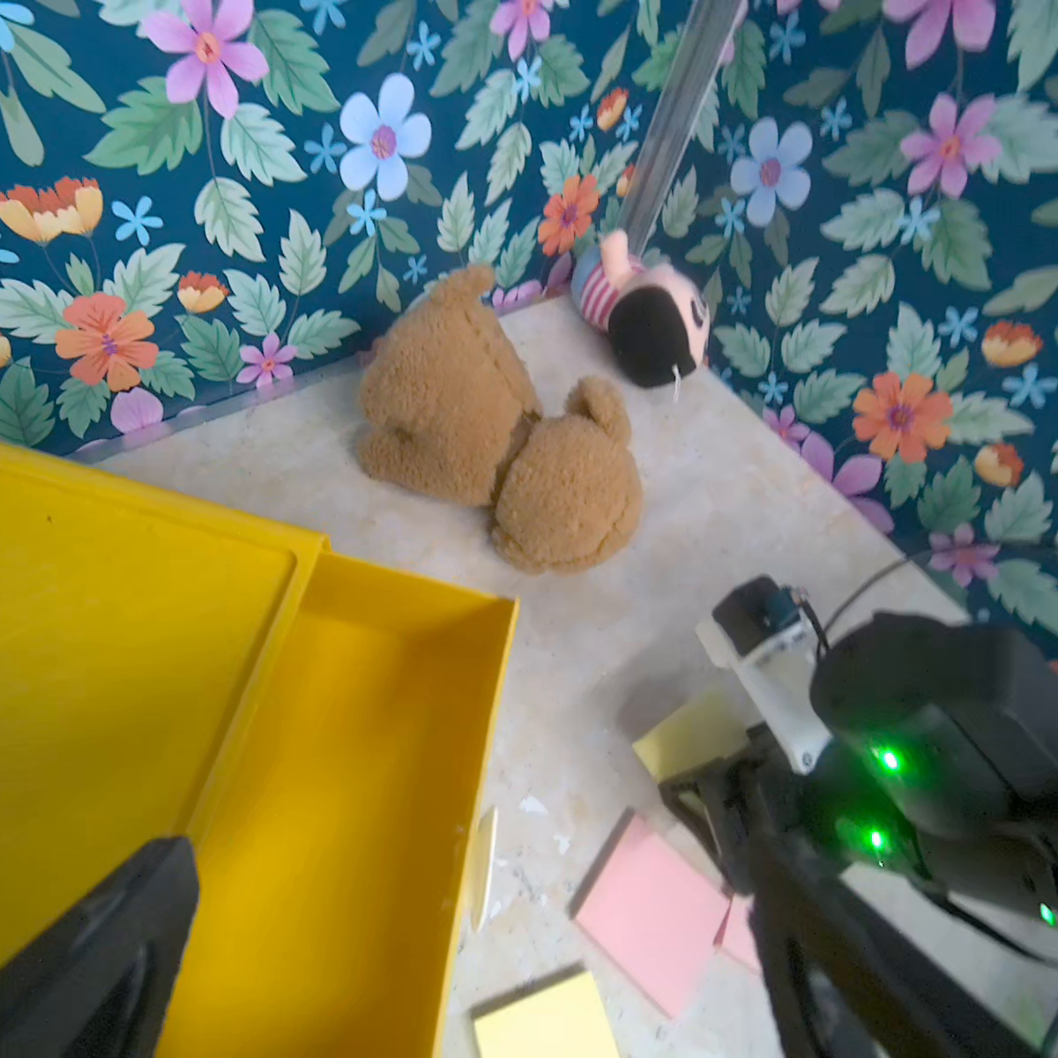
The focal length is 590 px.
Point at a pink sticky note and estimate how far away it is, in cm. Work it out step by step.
Location: (652, 912)
Endpoints: (614, 961), (698, 871)
Size in the image = √((698 − 614)² + (961 − 871)²) = 123 px
Physical size ≈ 7.8 cm
Depth = focal length × physical size / size in the image = 590 × 7.8 / 123 = 37.4 cm
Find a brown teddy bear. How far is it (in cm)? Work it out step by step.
Location: (465, 443)
Endpoints: (388, 332), (617, 551)
Size in the image = √((617 − 388)² + (551 − 332)²) = 317 px
Physical size ≈ 23.1 cm
Depth = focal length × physical size / size in the image = 590 × 23.1 / 317 = 43.0 cm
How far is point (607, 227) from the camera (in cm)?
73.4
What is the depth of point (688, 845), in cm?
41.5
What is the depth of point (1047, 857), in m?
0.198
